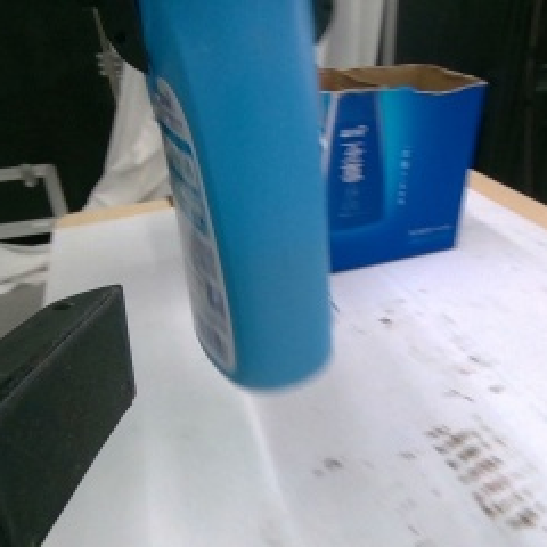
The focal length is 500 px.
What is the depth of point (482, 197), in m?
0.625
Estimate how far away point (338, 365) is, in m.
0.354
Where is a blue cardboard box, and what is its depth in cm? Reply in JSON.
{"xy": [402, 110], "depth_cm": 40.4}
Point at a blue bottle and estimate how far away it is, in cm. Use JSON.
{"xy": [231, 46], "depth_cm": 12.4}
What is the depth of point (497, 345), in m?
0.372
